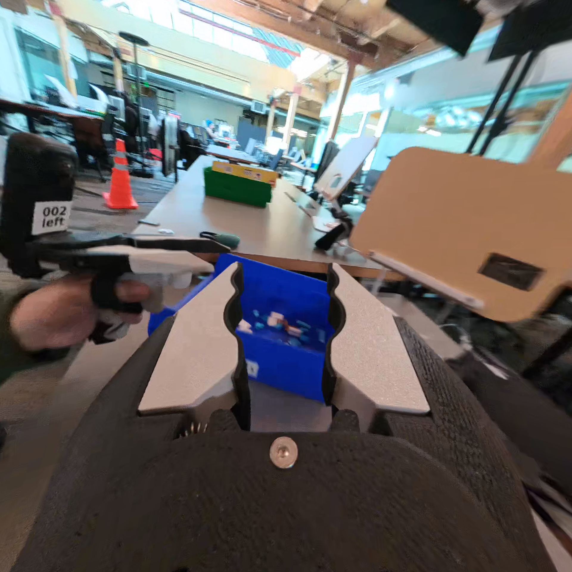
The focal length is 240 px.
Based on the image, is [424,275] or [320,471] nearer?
[320,471]

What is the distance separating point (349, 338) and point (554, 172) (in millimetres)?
503

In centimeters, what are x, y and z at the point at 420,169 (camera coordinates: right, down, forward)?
(26.2, -22.8, 46.8)

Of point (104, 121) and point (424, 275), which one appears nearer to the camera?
point (424, 275)

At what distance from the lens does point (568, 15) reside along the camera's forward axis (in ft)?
1.336

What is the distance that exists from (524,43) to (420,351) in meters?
0.760

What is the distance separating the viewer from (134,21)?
14.870 feet

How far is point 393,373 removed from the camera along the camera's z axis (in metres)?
0.071

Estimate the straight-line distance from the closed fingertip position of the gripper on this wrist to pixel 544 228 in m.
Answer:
0.448

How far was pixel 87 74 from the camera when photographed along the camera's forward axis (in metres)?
4.906

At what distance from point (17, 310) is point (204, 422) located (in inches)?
9.91

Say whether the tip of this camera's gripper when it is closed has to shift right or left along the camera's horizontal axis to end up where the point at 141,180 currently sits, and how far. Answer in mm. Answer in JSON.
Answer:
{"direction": "left", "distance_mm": 2478}

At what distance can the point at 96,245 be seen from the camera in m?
0.215

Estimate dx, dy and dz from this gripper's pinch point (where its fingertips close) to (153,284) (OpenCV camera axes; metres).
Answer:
(-0.116, 0.013, 0.058)

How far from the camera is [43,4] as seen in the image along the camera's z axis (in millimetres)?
4255

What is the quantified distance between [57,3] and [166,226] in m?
7.134

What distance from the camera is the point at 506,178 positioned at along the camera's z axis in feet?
1.278

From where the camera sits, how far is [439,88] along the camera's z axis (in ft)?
14.209

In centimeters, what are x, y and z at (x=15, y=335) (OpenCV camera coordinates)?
(-23.0, 4.2, 20.4)

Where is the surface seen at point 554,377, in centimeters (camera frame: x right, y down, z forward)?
(141.7, 48.5, 126.8)

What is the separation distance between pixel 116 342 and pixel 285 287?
0.305 m

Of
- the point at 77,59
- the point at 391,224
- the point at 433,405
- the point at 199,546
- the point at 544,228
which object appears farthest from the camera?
the point at 77,59

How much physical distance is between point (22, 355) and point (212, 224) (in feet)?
1.791

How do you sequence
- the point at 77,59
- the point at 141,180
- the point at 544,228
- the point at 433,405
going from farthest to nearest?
1. the point at 77,59
2. the point at 141,180
3. the point at 544,228
4. the point at 433,405

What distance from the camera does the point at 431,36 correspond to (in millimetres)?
518

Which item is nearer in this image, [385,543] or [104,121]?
[385,543]

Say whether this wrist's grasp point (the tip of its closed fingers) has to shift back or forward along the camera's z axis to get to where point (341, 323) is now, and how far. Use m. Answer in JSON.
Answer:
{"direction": "back", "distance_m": 0.061}
